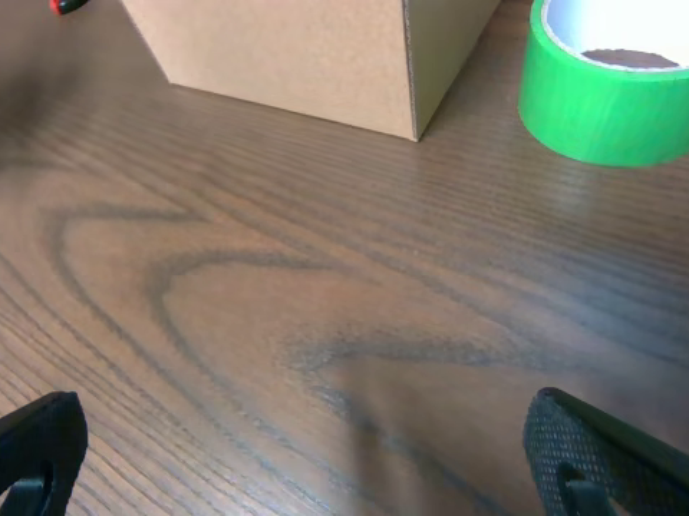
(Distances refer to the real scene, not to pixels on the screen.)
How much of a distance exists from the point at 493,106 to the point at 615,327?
0.130 m

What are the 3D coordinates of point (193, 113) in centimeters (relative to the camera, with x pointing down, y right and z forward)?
(-9.6, -10.1, 30.2)

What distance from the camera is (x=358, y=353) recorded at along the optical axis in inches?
7.88

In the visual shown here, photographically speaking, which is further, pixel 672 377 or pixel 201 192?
pixel 201 192

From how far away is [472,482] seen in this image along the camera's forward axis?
0.169 meters

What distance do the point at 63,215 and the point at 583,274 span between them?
0.942 feet

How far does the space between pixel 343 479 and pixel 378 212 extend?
12.2cm

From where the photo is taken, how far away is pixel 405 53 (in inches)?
8.26

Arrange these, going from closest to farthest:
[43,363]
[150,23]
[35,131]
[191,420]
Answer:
[191,420], [43,363], [150,23], [35,131]

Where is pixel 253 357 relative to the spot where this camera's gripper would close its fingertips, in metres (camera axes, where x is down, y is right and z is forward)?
(0.011, -0.032, 0.113)

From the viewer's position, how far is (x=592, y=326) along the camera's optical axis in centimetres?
19.0

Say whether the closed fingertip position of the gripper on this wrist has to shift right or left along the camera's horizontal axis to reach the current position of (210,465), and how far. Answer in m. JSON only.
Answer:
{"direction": "left", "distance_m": 0.046}

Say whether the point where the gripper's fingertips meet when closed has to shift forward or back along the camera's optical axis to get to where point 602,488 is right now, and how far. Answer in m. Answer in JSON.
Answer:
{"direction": "back", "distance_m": 0.017}

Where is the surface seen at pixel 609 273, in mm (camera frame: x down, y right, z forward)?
(6, 107, 199)

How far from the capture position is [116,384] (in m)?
0.213

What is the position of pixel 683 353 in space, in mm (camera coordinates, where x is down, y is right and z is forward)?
(35, 122, 179)

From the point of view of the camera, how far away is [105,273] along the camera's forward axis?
24.8cm

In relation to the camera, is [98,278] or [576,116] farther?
[98,278]

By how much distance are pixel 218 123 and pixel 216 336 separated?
14.6cm

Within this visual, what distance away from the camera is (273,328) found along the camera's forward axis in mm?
213

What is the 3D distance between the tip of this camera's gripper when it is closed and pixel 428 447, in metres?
0.099

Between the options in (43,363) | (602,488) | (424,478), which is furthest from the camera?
(43,363)

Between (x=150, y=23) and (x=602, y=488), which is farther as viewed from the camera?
(x=150, y=23)

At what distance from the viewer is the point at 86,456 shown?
19.7 cm

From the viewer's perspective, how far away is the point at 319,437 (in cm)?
18.5

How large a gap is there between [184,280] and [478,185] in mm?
155

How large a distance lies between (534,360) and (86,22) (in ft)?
1.475
